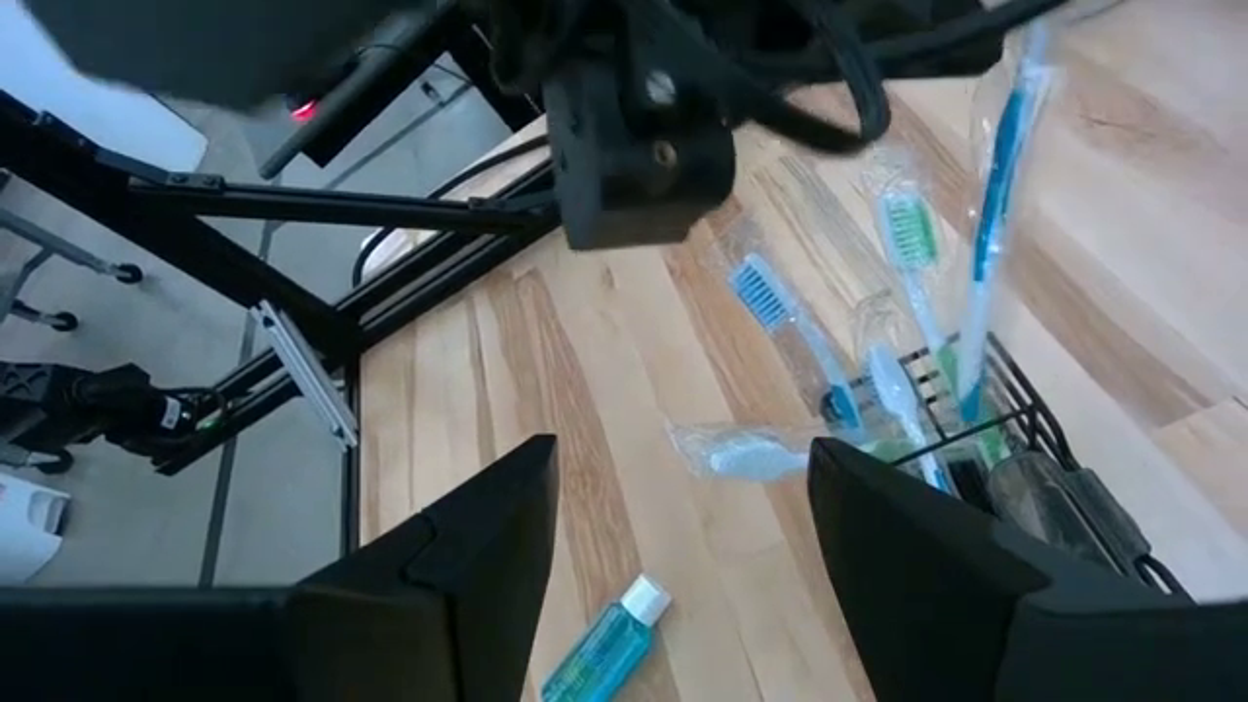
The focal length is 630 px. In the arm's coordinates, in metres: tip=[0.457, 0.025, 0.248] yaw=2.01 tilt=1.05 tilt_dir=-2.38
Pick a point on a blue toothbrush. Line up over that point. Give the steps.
Blue toothbrush: pixel (765, 295)
Going straight down, the gripper lands at: (909, 668)
Gap right in the picture ~ -0.003 m
Gap up in the picture ~ 0.111 m
Picture right, in the arm's axes = (cos(yaw), sin(yaw)) = (cos(2.01), sin(2.01)) = (-0.425, 0.905)
Picture up, in the arm's axes = (-sin(yaw), cos(yaw)) = (-0.905, -0.425)
Move = gap right * picture right + gap up * picture up = -0.003 * (-0.425, 0.905) + 0.111 * (-0.905, -0.425) = (-0.099, -0.050) m
Goal = tip + move = (0.457, 0.025) + (-0.099, -0.050) = (0.358, -0.025) m
Length of the move = sqrt((-0.099)**2 + (-0.050)**2) = 0.111 m
Lined up already (within 0.02 m)? 0.111 >= 0.02, so no
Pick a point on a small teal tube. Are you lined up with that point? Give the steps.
Small teal tube: pixel (599, 663)
Going straight down, the gripper lands at: (909, 668)
Gap right in the picture ~ -0.157 m
Gap up in the picture ~ 0.011 m
Picture right, in the arm's axes = (cos(yaw), sin(yaw)) = (cos(2.01), sin(2.01)) = (-0.425, 0.905)
Picture up, in the arm's axes = (-sin(yaw), cos(yaw)) = (-0.905, -0.425)
Move = gap right * picture right + gap up * picture up = -0.157 * (-0.425, 0.905) + 0.011 * (-0.905, -0.425) = (0.057, -0.147) m
Goal = tip + move = (0.457, 0.025) + (0.057, -0.147) = (0.514, -0.122) m
Length of the move = sqrt(0.057**2 + (-0.147)**2) = 0.158 m
Lined up (within 0.02 m)? 0.158 >= 0.02, so no
